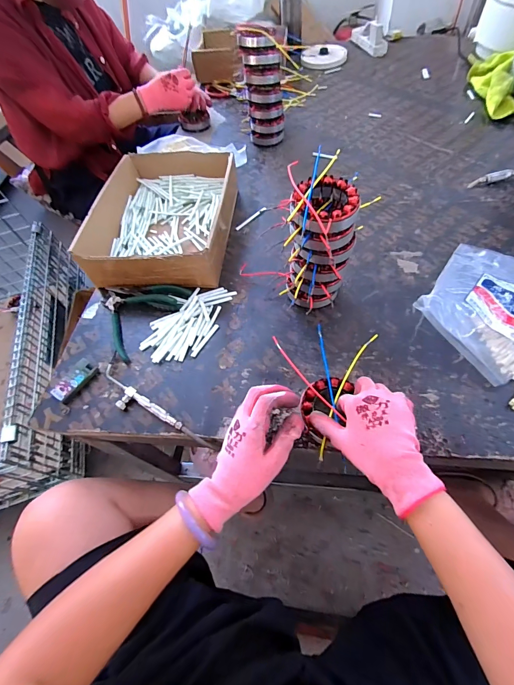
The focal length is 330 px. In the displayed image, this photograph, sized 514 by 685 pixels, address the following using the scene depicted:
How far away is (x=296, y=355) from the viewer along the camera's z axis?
50.1 centimetres

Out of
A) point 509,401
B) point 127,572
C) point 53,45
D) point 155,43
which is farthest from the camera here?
point 155,43

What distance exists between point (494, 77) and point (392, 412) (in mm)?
1015

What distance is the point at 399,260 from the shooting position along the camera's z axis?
57.8cm

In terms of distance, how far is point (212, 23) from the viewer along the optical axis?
1.11m

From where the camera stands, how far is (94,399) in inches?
19.92

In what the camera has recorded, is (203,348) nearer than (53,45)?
Yes

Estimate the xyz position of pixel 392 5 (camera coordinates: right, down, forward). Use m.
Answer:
(0.493, -1.221, 1.080)

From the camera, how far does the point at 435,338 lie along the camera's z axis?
49.7cm

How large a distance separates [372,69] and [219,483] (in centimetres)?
128.6

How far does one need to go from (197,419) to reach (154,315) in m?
0.20

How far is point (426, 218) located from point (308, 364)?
16.06 inches

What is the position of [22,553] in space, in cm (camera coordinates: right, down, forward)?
(-27.1, 24.2, 41.3)

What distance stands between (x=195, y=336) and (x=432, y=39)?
1.37 metres

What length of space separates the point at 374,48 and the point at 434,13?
0.31 metres

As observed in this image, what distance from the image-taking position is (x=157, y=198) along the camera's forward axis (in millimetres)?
718

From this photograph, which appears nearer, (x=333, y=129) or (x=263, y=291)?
(x=263, y=291)

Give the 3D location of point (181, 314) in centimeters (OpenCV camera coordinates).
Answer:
(-12.3, -5.0, 55.0)

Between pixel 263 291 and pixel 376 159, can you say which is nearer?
pixel 263 291

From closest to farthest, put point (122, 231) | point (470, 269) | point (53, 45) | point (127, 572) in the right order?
1. point (127, 572)
2. point (470, 269)
3. point (122, 231)
4. point (53, 45)

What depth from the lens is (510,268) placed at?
525 millimetres

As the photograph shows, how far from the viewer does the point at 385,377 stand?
1.541 ft

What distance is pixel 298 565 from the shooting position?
83.7cm
